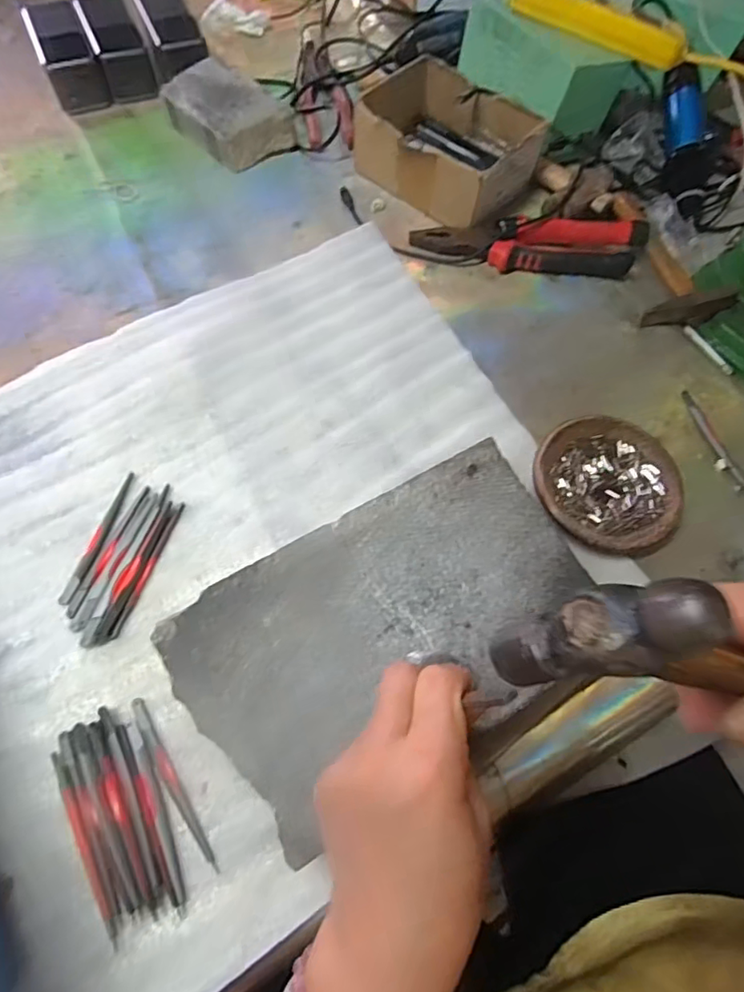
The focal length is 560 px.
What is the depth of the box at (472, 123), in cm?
56.8
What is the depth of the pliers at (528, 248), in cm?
53.5
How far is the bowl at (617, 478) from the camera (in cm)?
43.0
